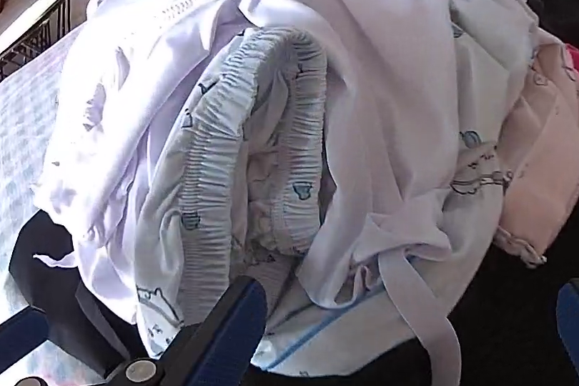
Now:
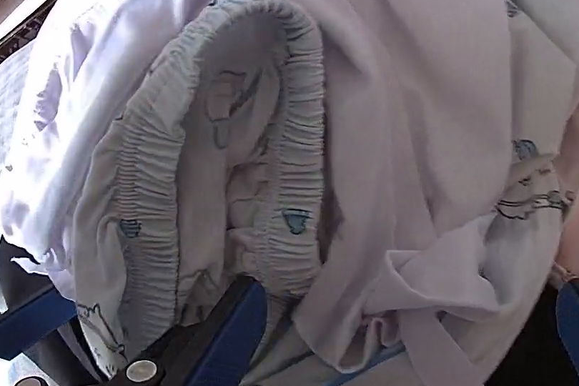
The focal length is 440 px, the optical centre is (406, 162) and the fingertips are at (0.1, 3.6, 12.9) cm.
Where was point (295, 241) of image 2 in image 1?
[302, 205]
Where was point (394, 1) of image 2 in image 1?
[366, 30]
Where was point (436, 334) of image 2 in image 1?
[407, 272]
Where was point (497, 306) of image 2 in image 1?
[452, 251]
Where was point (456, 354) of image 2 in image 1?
[423, 289]
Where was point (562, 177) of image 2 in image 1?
[503, 160]
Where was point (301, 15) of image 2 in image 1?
[316, 42]
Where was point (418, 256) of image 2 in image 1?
[390, 218]
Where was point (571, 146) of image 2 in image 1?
[510, 136]
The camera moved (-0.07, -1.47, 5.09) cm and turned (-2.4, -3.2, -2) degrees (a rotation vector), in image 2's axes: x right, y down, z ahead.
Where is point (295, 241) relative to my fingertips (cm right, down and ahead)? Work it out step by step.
Same point in image 1: (302, 205)
Lens distortion: small
Corrected for the turn = (302, 205) rotated by (2.4, 3.2, 2) degrees = (327, 183)
Shift in y = 183 - 241 = -58 px
Pixels from centre = 183 - 162 = 21 px
Depth = (focal length × move down - pixels from centre × move ahead) / shift = (440 × (-1.47) - 21 × 5.09) / (-58) = (-646.8 - 106.89) / (-58) = -753.69 / (-58) = 13.0 cm
Right of the camera = (x - centre x) × depth / focal length = (295 - 406) × 13.0 / 440 = -3.3 cm
Down from the camera = (y - centre y) × depth / focal length = (241 - 162) × 13.0 / 440 = 2.3 cm
From the fingertips = (right, down, depth) - fingertips = (-3.3, 2.3, 13.0) - (0.1, 3.6, 12.9) = (-3.4, -1.3, 0.1) cm
Is that point where the fingertips would close? maybe
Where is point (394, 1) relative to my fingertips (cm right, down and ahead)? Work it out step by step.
Same point in image 1: (366, 30)
Lens distortion: small
Corrected for the turn = (366, 30) rotated by (2.4, 3.2, 2) degrees = (395, 9)
Shift in y = 9 - 1 = 8 px, too small to triangulate
Depth by eye ≈ 14.4 cm
Right of the camera ≈ -0.4 cm
Down from the camera ≈ -5.5 cm
From the fingertips = (right, down, depth) - fingertips = (-0.4, -5.5, 14.4) - (0.1, 3.6, 12.9) = (-0.5, -9.1, 1.5) cm
Is that point where the fingertips would close? no
